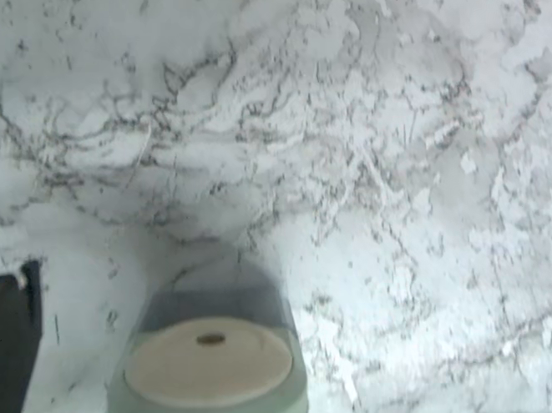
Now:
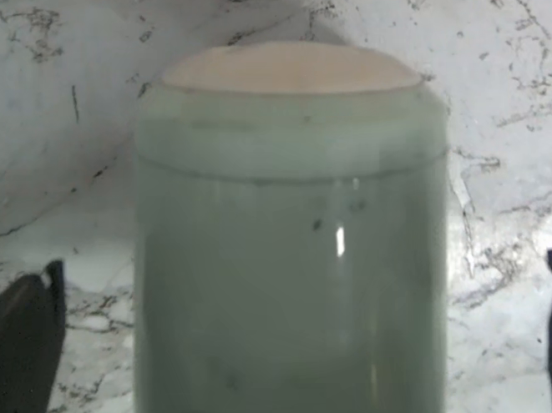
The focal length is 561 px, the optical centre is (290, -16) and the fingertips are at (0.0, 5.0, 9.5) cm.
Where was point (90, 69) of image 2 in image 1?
[69, 302]
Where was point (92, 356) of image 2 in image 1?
out of view
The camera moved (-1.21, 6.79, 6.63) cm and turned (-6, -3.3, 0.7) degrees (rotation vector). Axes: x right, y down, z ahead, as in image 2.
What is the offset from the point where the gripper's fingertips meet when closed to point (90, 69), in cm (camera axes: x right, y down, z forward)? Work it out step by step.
In image 1: (69, 302)
Lens distortion: small, but non-square pixels can throw off triangulation
Depth by eye ≈ 16.2 cm
Right of the camera ≈ -5.8 cm
Down from the camera ≈ 2.3 cm
Offset = (right, down, depth) - fingertips = (-5.8, 2.3, 16.2) - (0.0, 5.0, 9.5) = (-5.8, -2.7, 6.7) cm
Would the fingertips close on that exact spot? no
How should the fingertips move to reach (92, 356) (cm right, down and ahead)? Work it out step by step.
In image 1: out of view, so can't triangulate
Depth by eye ≈ 16.0 cm
Right of the camera ≈ -5.7 cm
Down from the camera ≈ 10.0 cm
Offset = (right, down, depth) - fingertips = (-5.7, 10.0, 16.0) - (0.0, 5.0, 9.5) = (-5.7, 5.0, 6.5) cm
Would the fingertips close on that exact spot? no
